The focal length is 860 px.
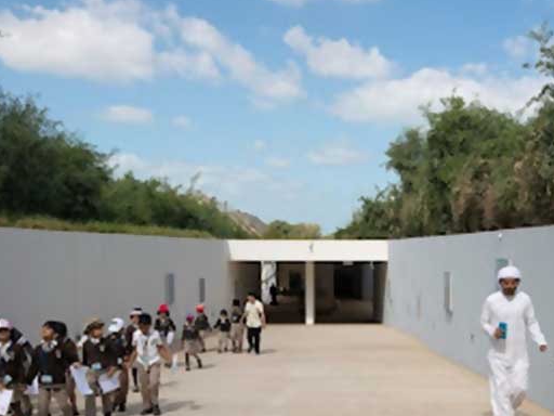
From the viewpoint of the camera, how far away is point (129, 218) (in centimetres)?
3747

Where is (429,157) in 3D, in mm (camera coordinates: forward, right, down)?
(45650, 7783, -2608)

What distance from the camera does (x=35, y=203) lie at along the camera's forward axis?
27603mm

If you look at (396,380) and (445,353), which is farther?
(445,353)

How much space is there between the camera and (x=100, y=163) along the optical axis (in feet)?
107

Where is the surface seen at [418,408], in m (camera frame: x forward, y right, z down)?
(12.16, 1.92, 2.76)

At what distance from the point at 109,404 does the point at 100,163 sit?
22.3m

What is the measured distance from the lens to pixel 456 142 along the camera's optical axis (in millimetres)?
43650

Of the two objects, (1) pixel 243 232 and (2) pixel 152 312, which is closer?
(2) pixel 152 312

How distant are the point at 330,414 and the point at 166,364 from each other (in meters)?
8.61

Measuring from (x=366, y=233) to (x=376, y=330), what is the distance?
25232mm

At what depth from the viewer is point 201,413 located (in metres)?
11.9

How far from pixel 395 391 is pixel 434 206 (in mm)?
27207

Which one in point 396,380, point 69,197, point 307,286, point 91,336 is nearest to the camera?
point 91,336

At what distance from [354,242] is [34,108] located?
518 inches

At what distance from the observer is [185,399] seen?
44.0 feet

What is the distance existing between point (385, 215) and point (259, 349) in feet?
108

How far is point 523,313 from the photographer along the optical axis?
10.5m

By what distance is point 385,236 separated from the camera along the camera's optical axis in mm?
52974

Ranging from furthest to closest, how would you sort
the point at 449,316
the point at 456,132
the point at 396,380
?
the point at 456,132 → the point at 449,316 → the point at 396,380

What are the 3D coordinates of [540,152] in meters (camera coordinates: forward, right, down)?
(22.60, 6.59, -1.41)

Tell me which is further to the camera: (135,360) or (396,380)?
(396,380)

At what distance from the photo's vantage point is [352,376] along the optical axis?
54.2ft
